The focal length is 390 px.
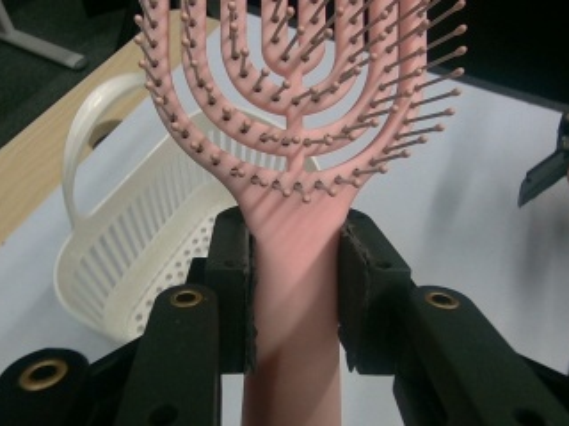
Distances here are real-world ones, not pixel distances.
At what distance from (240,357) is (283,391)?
0.015 meters

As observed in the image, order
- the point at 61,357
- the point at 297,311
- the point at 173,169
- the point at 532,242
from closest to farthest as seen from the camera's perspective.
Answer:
the point at 61,357
the point at 297,311
the point at 173,169
the point at 532,242

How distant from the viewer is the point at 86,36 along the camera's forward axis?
58.21 inches

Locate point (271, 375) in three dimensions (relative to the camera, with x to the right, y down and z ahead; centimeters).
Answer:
(-0.3, 3.7, 8.8)

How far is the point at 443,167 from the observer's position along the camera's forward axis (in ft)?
1.268

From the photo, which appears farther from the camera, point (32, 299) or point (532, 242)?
point (532, 242)

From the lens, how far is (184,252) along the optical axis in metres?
0.294

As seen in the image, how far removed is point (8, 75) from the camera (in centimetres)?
131.7

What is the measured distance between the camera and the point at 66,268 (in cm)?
18.5

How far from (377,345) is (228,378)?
8.08 inches

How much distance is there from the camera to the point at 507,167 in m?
0.396

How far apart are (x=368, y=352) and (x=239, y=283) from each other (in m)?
0.030

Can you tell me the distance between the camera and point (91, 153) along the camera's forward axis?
0.345m

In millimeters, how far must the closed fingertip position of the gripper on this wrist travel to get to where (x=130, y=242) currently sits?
161

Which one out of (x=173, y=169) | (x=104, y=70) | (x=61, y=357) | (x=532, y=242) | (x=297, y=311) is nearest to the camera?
(x=61, y=357)

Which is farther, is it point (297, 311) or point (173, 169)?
point (173, 169)

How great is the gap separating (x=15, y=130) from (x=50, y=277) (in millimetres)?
1190

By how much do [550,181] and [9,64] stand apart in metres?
1.688

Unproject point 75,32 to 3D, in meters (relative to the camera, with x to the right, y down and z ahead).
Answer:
(-0.842, -0.727, 1.486)

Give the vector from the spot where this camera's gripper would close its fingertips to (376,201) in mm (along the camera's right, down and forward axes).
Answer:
(80, -18, 241)

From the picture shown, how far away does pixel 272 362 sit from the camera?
8.7 centimetres

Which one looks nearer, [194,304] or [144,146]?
[194,304]

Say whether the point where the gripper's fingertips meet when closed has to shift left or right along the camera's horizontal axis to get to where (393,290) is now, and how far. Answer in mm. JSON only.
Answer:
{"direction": "right", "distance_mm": 20}

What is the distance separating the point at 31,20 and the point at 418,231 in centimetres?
183.3

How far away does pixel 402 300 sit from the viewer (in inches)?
2.99

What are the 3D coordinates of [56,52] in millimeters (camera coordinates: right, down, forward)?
(-852, -600, 1369)

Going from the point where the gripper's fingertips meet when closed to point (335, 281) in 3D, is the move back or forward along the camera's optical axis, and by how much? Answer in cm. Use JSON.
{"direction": "back", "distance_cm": 2.1}
